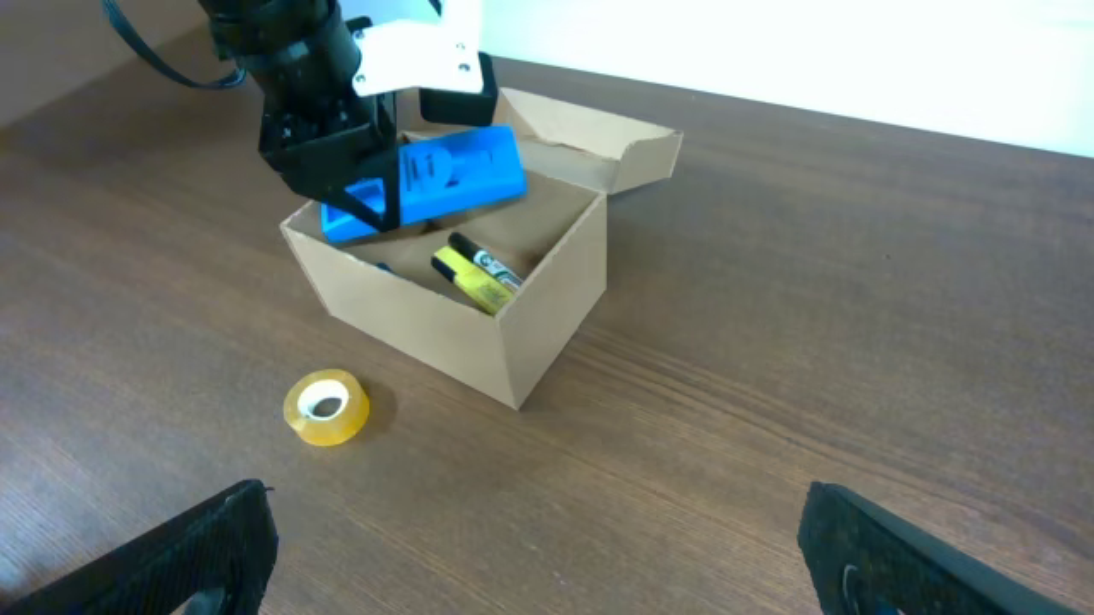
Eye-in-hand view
### To centre the yellow tape roll in a zoomed-in view, which direction should the image itself be dragged, right or left?
right

### After a pan to centre the yellow tape roll that goes twice as far as needed, on which side of centre does the yellow tape roll end up, left or right?
right

